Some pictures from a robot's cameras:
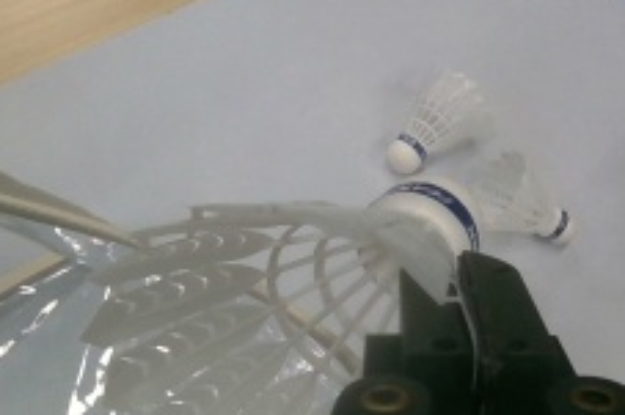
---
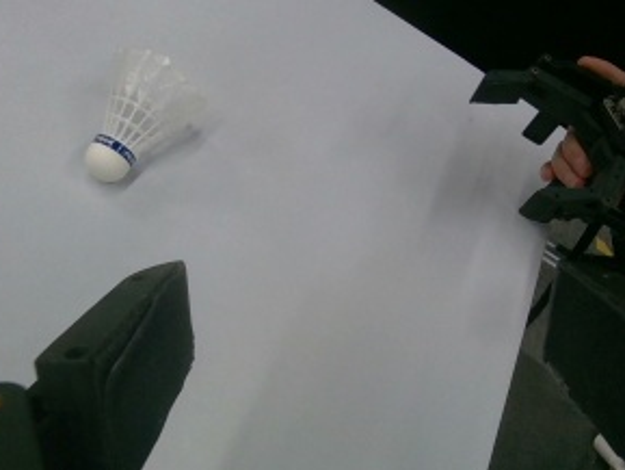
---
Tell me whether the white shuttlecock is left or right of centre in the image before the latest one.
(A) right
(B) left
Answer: A
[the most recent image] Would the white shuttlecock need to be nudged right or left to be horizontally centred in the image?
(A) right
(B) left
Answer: A
